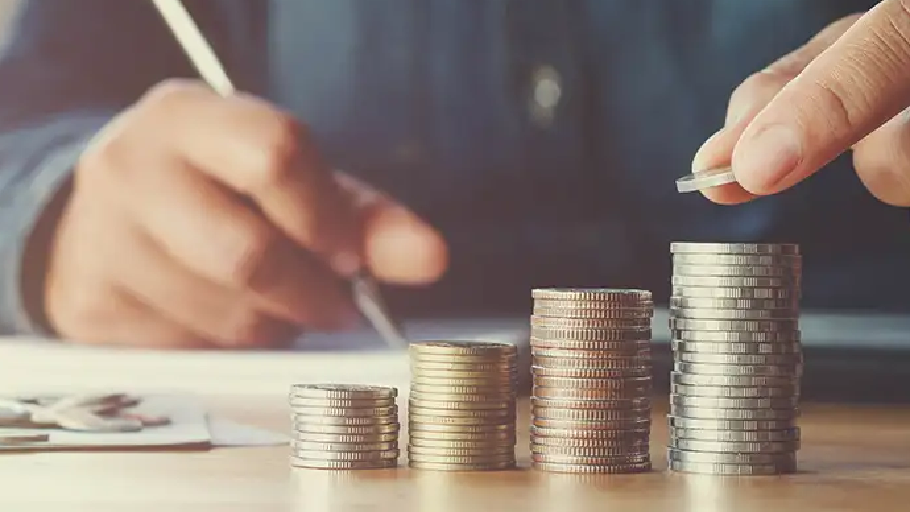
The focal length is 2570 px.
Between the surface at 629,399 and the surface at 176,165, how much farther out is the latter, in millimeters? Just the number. 172
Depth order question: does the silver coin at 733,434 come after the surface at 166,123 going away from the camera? No.
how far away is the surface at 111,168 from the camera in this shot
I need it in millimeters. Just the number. 666
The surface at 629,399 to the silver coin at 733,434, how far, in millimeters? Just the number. 20
